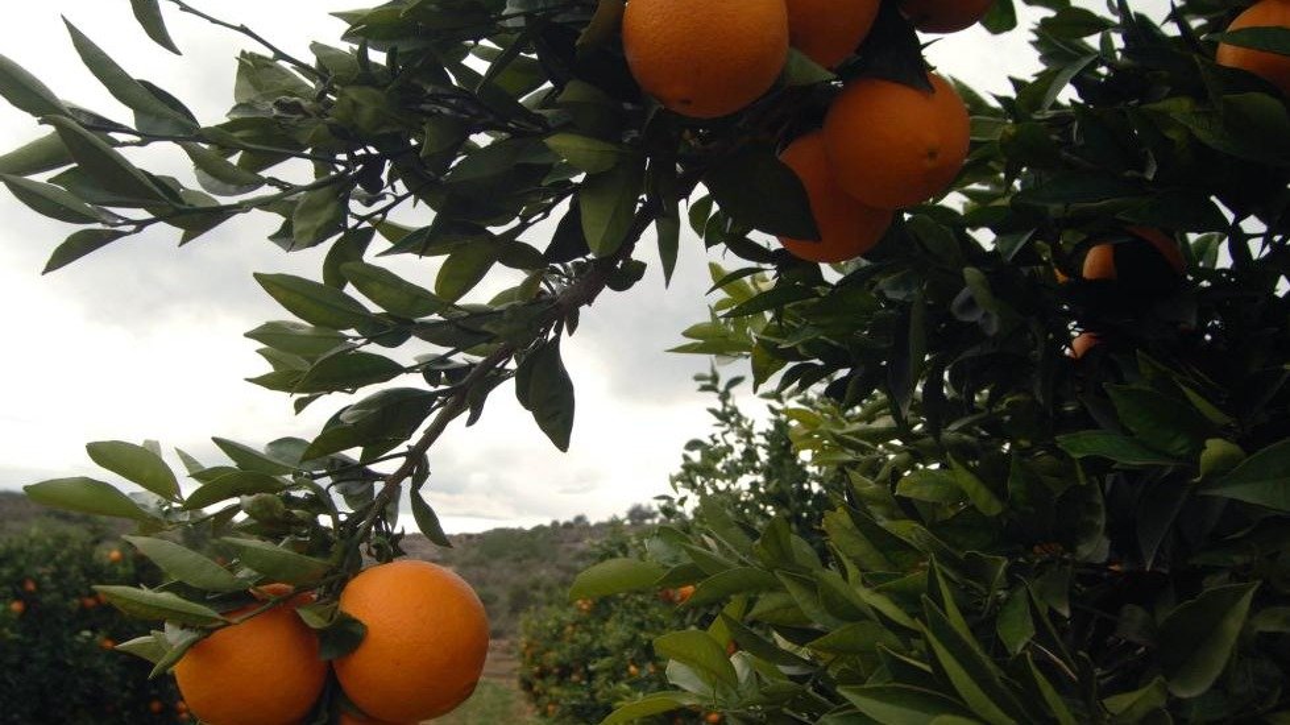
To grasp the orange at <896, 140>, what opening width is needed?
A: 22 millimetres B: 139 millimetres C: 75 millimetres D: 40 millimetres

C

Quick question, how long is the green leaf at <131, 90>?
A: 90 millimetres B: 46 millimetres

A

